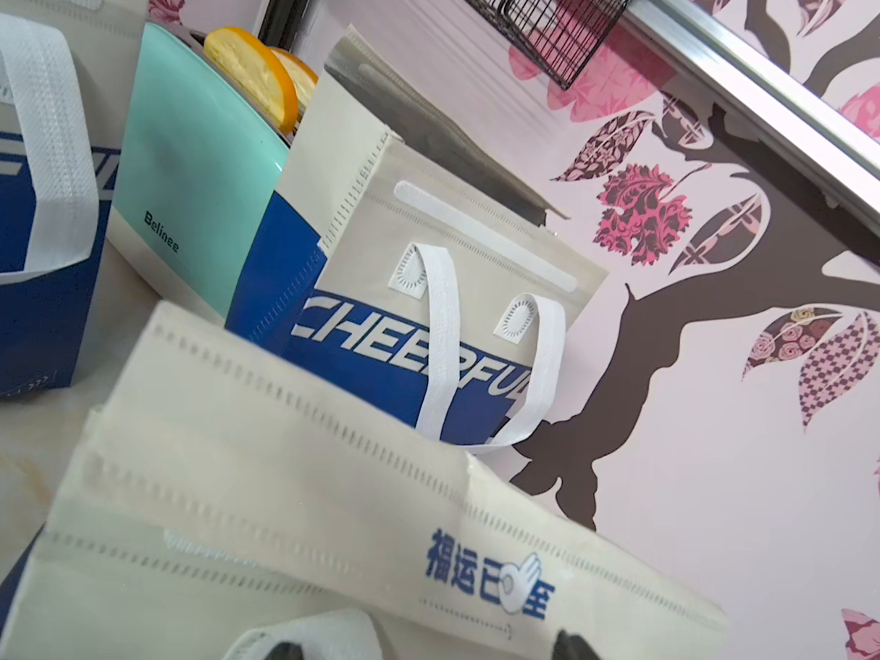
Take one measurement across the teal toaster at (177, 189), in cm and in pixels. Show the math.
Actual span ≈ 18.4 cm
Edges: (144, 277), (222, 75)
Span in the image = √((222 - 144)² + (277 - 75)²) = 217 px
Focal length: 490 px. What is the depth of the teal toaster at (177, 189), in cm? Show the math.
Distance from the camera = focal length · actual span / span in the image = 490 · 18.4 / 217 = 41.5 cm
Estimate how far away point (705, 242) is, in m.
0.426
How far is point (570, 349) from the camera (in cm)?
51.2
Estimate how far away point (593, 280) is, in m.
0.343
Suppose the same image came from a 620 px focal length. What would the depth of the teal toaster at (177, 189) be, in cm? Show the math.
Distance from the camera = focal length · actual span / span in the image = 620 · 18.4 / 217 = 52.6 cm
